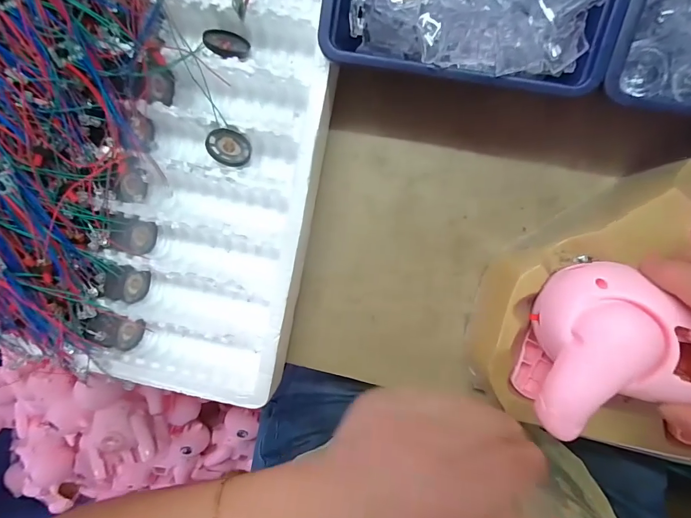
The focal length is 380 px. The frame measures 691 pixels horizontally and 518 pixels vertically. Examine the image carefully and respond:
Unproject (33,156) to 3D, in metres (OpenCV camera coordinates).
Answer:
(-0.182, -0.060, 0.220)

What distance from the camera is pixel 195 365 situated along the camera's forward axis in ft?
0.843

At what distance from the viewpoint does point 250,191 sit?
252 millimetres

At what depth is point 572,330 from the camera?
17.9cm

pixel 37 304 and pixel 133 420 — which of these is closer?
pixel 37 304

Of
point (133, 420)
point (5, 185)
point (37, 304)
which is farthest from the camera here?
point (133, 420)

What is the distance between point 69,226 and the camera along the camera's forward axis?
0.232m

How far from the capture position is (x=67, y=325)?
243mm

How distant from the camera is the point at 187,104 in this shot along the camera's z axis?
0.253 metres

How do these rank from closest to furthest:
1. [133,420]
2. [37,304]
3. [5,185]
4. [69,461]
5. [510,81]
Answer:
[510,81] → [5,185] → [37,304] → [133,420] → [69,461]

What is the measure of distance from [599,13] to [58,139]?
0.300 metres

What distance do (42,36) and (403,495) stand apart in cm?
29.8

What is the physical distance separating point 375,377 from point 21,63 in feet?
0.943

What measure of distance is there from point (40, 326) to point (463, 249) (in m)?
0.278

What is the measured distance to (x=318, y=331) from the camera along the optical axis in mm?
271

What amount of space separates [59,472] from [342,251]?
0.723 m

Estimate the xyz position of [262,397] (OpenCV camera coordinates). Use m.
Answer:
(-0.053, 0.087, 0.238)

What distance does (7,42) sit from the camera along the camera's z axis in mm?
209

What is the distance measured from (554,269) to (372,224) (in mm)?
113

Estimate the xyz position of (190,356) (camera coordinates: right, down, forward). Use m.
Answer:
(-0.110, 0.069, 0.269)

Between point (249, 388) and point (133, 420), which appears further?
point (133, 420)

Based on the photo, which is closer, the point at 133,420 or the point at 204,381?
the point at 204,381

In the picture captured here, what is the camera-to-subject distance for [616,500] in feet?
1.081
